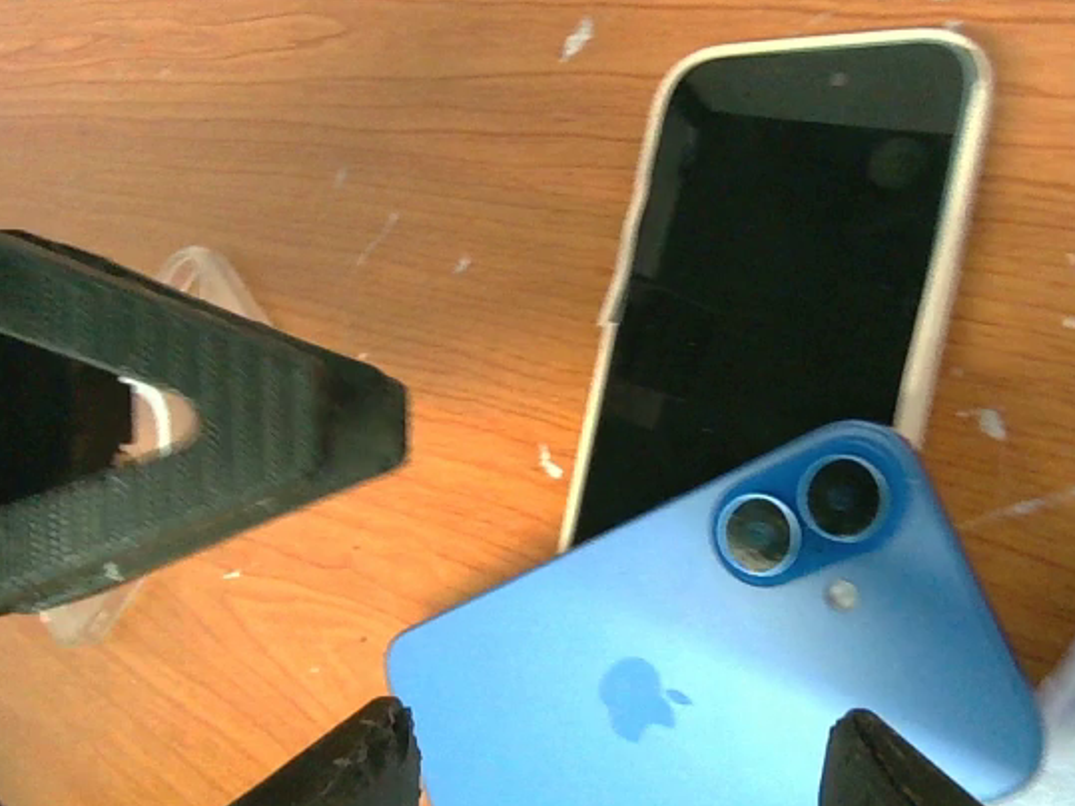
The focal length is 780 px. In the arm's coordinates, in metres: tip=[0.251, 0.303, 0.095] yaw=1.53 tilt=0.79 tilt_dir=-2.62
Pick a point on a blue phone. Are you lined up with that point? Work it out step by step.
Blue phone: pixel (629, 707)
Going straight down, the gripper lands at: (780, 684)
Gap right in the image ≈ -0.035 m
Gap up in the image ≈ -0.006 m
Image right, in the arm's axes = (cos(yaw), sin(yaw)) = (cos(1.53), sin(1.53)) = (0.041, 0.999)
Image up, in the arm's axes = (-sin(yaw), cos(yaw)) = (-0.999, 0.041)
Move = gap right · image right + gap up · image up = -0.035 · (0.041, 0.999) + (-0.006) · (-0.999, 0.041) = (0.005, -0.035) m
Goal = tip + move = (0.251, 0.303) + (0.005, -0.035) = (0.256, 0.268) m
Length of the move = √(0.005² + (-0.035)²) = 0.035 m
Lined up (within 0.02 m)? 0.035 ≥ 0.02, so no
